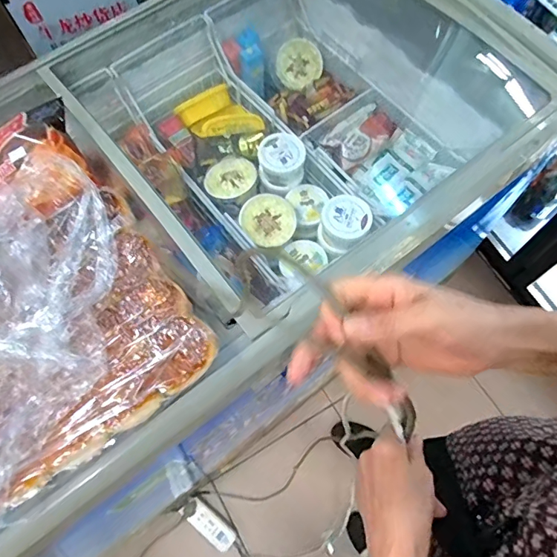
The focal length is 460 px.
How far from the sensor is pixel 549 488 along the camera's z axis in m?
0.303

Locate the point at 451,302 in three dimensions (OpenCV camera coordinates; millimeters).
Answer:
(112, 16, 301)

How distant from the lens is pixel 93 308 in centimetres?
50.9

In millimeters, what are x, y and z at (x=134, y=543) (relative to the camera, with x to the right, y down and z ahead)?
(-384, 707, 1239)

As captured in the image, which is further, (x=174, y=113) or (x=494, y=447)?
(x=174, y=113)

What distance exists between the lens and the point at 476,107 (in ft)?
2.640

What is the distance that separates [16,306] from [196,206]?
459 millimetres

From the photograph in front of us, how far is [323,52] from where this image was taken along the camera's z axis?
101.1cm

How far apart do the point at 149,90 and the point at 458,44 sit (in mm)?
581

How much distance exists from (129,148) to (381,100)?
0.514m

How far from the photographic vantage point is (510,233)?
138.3 centimetres

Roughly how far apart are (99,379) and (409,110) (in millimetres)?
770

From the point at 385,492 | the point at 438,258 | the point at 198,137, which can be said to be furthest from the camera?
the point at 438,258

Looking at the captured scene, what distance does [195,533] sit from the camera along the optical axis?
1.283 metres

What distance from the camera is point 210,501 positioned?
1242mm

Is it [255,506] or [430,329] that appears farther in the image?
[255,506]

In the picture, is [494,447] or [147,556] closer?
[494,447]

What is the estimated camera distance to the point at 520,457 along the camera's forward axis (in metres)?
0.438

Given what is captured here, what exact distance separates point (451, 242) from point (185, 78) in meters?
0.920

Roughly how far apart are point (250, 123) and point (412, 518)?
78.3 cm

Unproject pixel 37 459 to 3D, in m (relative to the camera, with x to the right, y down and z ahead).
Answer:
(-0.231, 0.173, 0.445)

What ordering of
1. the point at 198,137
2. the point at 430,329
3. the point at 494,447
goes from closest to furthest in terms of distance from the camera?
the point at 430,329
the point at 494,447
the point at 198,137

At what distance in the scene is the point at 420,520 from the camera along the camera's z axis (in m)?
0.353
